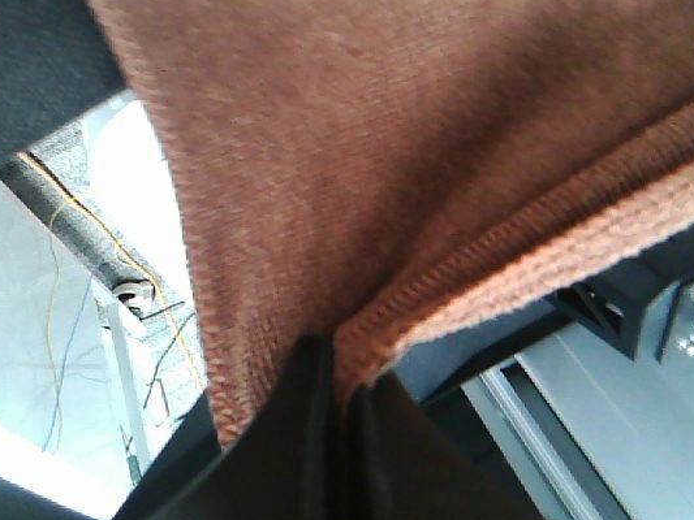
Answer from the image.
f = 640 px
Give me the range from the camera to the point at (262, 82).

12.6 centimetres

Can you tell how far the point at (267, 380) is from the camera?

12.1 centimetres

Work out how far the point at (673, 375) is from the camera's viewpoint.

31.9 centimetres

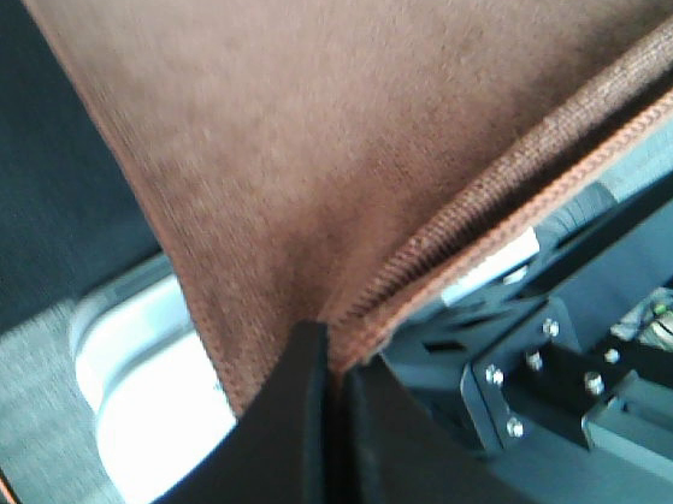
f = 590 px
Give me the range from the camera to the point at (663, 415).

30.4 centimetres

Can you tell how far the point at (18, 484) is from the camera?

104.5 centimetres

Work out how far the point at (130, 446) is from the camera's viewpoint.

50.1 centimetres

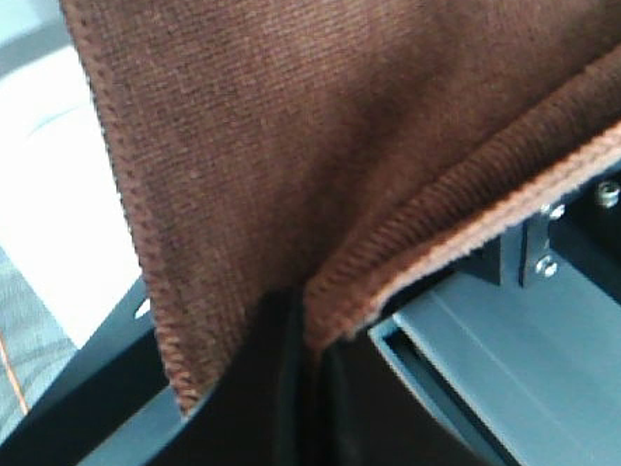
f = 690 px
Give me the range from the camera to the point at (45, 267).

47.4 centimetres

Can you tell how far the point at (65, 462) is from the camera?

25.3 centimetres

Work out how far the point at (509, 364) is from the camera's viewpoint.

36.3 centimetres

